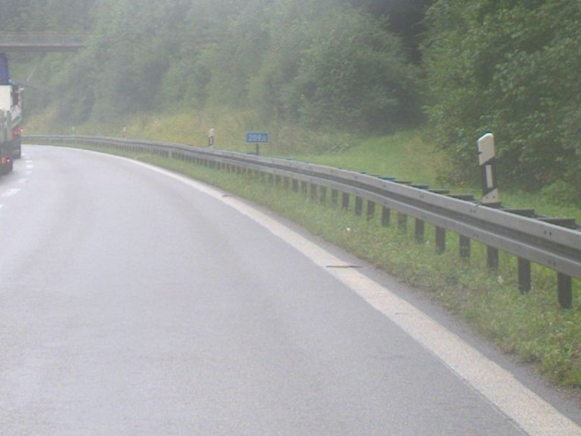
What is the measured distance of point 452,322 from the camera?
61.6 feet

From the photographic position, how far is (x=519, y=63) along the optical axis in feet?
172

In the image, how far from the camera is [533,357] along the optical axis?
52.5 ft

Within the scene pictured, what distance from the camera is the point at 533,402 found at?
13664 mm

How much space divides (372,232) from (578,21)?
575 inches

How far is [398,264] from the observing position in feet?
84.0

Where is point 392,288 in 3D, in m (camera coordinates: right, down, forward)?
(0.89, 0.61, 22.67)

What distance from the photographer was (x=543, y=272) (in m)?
20.9

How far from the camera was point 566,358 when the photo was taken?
15.2 metres

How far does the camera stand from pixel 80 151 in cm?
6706

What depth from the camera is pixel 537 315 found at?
59.9ft

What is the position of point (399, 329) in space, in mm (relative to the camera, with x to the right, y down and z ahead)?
(753, 769, 18066)

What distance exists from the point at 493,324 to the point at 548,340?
243cm

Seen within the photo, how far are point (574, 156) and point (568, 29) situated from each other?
5.40m

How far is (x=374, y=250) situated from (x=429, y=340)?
11382 mm

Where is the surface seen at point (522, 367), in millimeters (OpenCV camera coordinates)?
(1401, 895, 15772)
